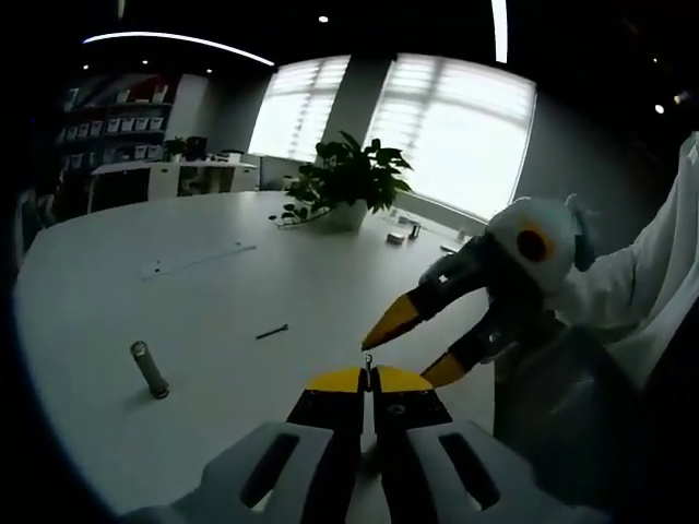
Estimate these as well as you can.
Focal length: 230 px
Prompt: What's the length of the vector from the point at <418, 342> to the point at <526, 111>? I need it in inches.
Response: That's roughly 104.3 in.

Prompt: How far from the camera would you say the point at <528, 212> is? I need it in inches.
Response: The depth is 4.7 in.

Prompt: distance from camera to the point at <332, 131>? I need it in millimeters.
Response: 2552 mm, roughly.

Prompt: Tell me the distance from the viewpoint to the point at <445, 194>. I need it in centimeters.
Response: Roughly 222.6 cm from the viewpoint.

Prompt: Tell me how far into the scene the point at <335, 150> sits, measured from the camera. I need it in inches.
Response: I'd estimate 29.2 in.

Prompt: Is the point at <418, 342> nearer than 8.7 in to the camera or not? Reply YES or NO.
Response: NO

